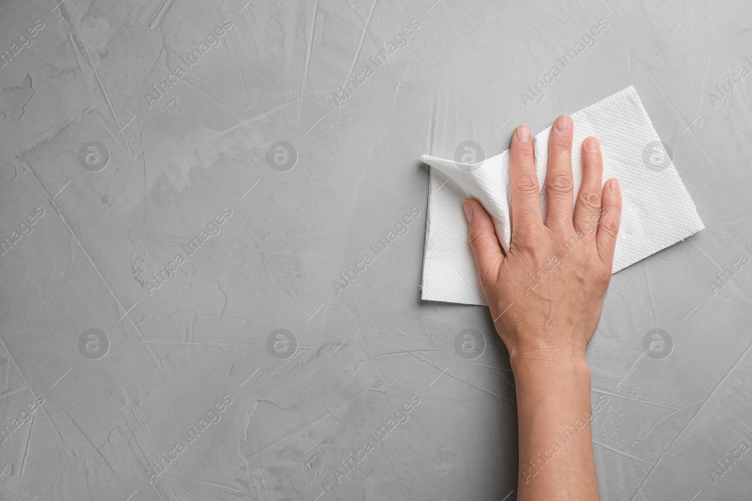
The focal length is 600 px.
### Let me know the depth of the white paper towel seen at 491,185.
~41.7 cm

